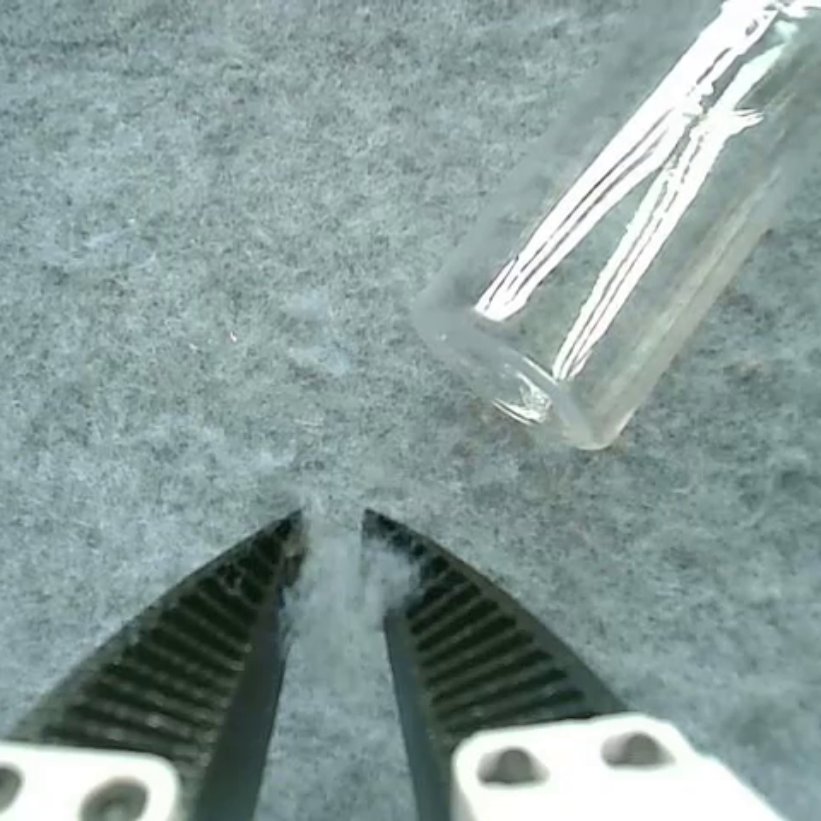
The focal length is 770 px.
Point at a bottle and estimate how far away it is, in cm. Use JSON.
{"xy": [611, 240], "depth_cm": 15.8}
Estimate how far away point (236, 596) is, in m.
0.113
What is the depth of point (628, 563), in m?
0.144
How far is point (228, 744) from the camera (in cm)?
8.9
